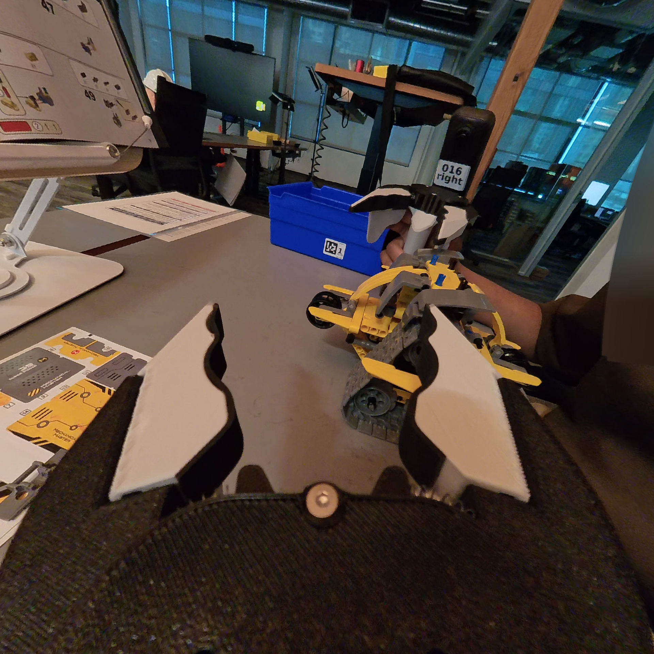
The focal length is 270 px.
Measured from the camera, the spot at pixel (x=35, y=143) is 218 mm away.
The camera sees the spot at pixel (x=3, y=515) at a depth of 143 mm.
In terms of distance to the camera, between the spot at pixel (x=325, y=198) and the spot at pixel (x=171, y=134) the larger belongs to the spot at pixel (x=171, y=134).
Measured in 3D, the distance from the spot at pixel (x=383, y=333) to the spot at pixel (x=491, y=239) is 5332 mm.
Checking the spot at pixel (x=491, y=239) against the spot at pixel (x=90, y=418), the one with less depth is the spot at pixel (x=90, y=418).
